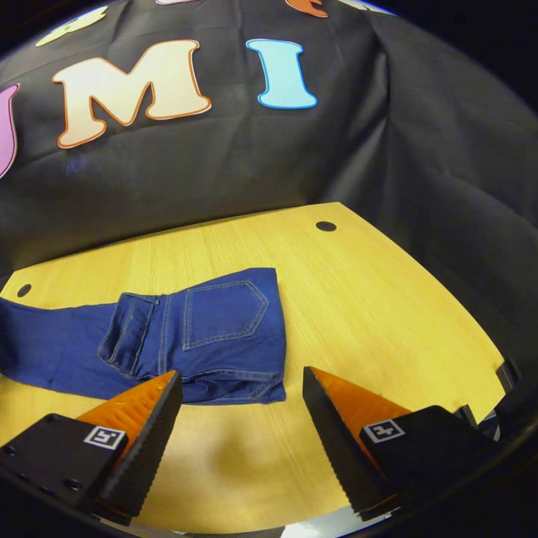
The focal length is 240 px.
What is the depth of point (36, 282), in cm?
49.7
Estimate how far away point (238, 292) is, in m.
0.350
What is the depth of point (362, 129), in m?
0.550
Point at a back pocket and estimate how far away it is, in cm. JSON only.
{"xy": [224, 311], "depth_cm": 32.8}
